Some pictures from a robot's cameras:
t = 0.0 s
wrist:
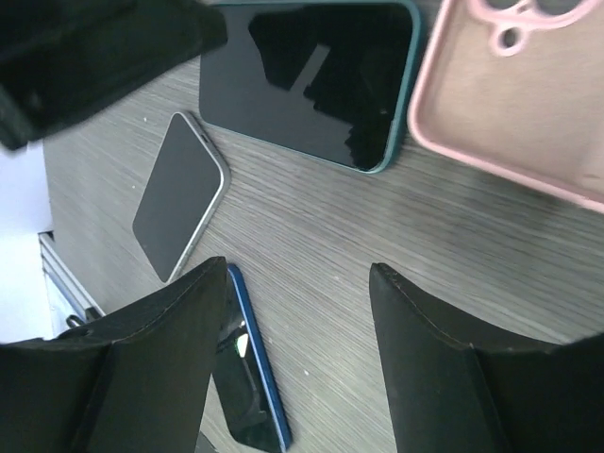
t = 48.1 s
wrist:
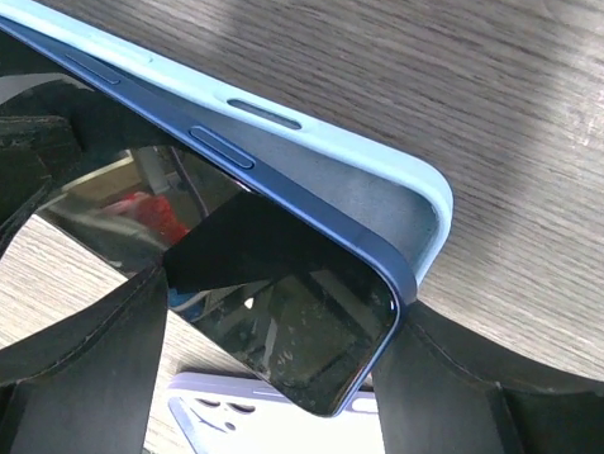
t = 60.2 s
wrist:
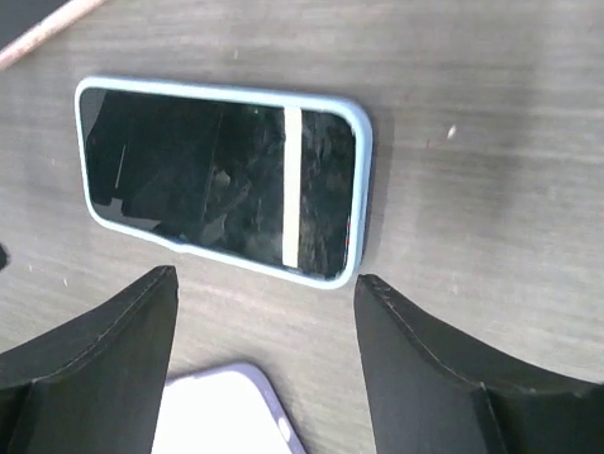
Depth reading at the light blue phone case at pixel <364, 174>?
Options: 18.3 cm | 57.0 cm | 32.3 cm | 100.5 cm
18.3 cm

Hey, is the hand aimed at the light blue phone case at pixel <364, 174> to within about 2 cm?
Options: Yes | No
No

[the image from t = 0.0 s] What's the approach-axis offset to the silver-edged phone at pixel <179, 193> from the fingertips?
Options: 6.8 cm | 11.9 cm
11.9 cm

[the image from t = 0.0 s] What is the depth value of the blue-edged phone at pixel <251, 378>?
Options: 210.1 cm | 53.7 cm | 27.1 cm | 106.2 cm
27.1 cm

